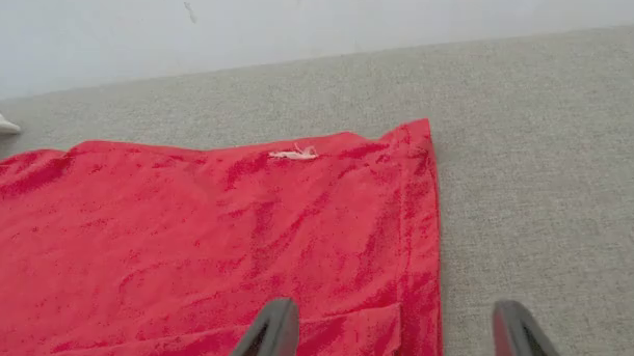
By my estimate, pixel <192, 278> is 236 millimetres from the camera.
Seen from the camera, pixel <375, 66> lies at a depth of 379 millimetres.
Between pixel <120, 331> and pixel <86, 178>, the one more in the foreground is pixel <120, 331>.
The estimated depth of pixel <536, 114> from the camera is 292 millimetres.
